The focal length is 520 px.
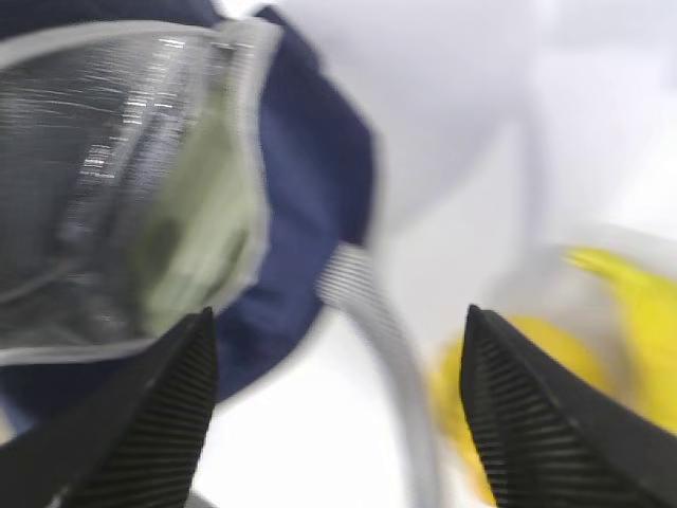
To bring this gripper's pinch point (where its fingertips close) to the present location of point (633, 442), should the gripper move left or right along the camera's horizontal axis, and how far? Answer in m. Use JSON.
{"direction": "right", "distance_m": 0.040}

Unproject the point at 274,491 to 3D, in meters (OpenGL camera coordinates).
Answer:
(-0.051, -0.198, -0.403)

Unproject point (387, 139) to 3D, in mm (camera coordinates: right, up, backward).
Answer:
(32, 65, -354)

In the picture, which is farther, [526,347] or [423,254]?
[423,254]

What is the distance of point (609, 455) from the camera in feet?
0.214

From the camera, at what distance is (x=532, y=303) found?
0.247m

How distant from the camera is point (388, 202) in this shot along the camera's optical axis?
342mm

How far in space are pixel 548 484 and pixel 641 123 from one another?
0.616 feet

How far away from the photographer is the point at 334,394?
0.360 m

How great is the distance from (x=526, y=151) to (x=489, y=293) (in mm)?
74

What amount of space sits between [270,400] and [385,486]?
0.148 m

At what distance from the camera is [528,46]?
0.888 ft

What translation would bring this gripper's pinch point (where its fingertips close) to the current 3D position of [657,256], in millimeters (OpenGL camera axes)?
(125, 17, -84)

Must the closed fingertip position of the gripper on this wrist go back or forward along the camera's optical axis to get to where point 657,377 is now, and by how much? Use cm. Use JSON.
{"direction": "forward", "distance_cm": 7.3}

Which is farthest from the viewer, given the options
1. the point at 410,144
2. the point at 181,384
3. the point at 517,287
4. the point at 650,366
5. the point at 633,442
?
the point at 410,144

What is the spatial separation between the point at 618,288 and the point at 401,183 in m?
0.152

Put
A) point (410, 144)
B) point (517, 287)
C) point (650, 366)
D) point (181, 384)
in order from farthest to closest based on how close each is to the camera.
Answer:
point (410, 144)
point (517, 287)
point (650, 366)
point (181, 384)

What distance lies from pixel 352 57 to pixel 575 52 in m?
0.197

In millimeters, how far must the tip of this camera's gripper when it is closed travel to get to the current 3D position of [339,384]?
249

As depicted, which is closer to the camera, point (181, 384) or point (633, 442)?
point (633, 442)

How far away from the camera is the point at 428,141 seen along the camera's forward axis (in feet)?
1.053

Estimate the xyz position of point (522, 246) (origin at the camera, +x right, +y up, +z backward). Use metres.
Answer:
(0.089, -0.006, -0.257)

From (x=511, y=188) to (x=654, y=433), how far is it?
206 millimetres

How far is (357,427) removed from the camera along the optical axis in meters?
0.336

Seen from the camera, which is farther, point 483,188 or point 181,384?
point 483,188

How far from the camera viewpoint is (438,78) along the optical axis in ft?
1.062

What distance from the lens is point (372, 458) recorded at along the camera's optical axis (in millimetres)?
320
